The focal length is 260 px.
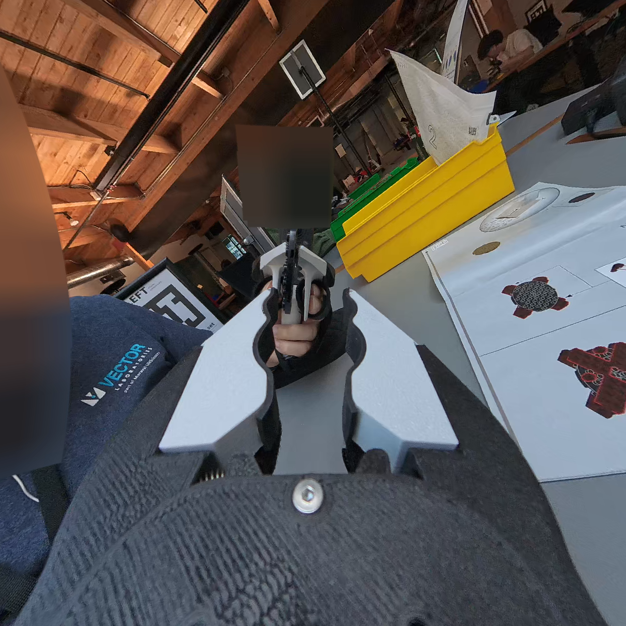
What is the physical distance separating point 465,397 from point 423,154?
3.956 feet

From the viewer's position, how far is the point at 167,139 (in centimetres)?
465.5

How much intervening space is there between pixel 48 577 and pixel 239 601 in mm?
34

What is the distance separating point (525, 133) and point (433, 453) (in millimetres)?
827

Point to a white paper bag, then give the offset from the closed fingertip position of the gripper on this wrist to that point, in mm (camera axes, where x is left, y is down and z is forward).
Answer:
(443, 111), offset (-202, -294, 248)

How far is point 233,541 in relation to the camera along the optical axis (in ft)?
0.146

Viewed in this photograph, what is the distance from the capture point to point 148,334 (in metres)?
0.381

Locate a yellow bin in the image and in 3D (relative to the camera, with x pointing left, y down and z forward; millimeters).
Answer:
(423,210), at (-180, -167, 427)

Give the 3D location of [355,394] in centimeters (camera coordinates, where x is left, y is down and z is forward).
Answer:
(-1.2, 2.3, 7.5)

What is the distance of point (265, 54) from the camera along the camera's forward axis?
403.7 centimetres

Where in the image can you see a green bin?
(372, 183)

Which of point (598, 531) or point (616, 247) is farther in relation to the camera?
point (616, 247)

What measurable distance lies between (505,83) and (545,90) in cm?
59.6

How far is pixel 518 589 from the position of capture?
0.040m

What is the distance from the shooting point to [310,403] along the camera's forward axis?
0.320 metres

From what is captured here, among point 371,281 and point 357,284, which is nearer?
point 371,281

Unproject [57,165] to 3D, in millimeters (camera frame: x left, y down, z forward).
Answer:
(3387, -1961, 3483)

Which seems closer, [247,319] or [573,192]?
[247,319]

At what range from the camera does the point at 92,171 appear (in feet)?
13.141

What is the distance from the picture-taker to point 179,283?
0.843m
